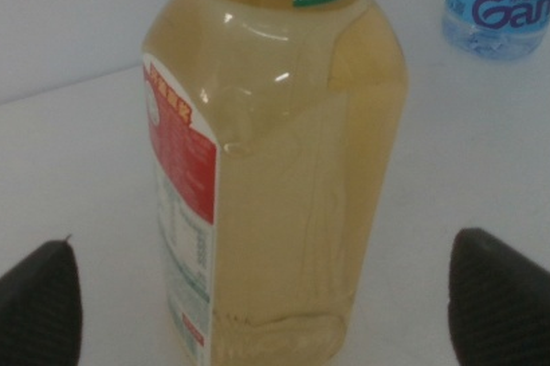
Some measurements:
the yellow bottle sideways correction:
0.7 cm right
Fingers up or down in cam image for the yellow bottle:
up
approach-axis distance from fingertips to the yellow bottle:
8.6 cm
